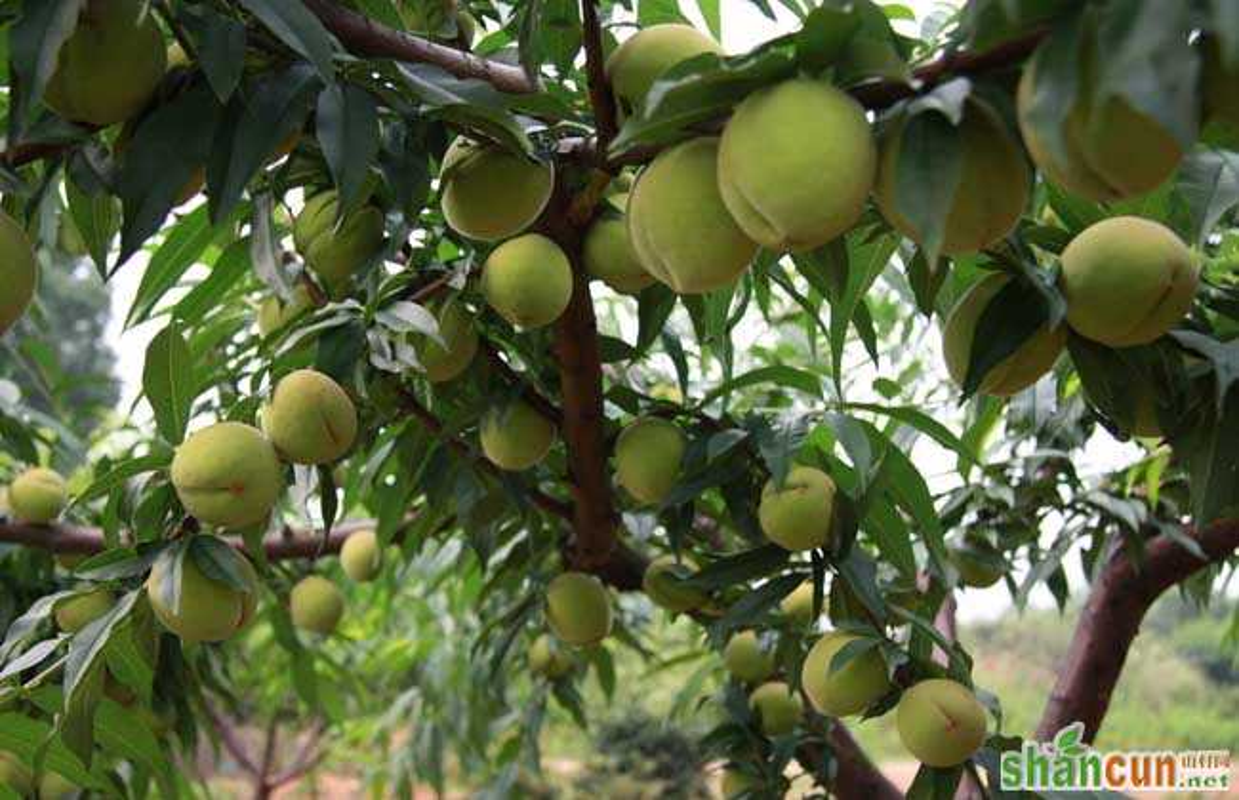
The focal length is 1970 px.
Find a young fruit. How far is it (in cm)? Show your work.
Pixel: (797, 164)
Edges: (774, 250), (818, 80)
Span in pixels = √((818 − 774)² + (250 − 80)²) = 176 px
Real span ≈ 6.3 cm
Depth = focal length × real span ÷ span in pixels = 1970 × 6.3 ÷ 176 = 70.5 cm
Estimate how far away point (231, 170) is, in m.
0.782
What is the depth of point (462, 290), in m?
0.989
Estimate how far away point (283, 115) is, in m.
0.793
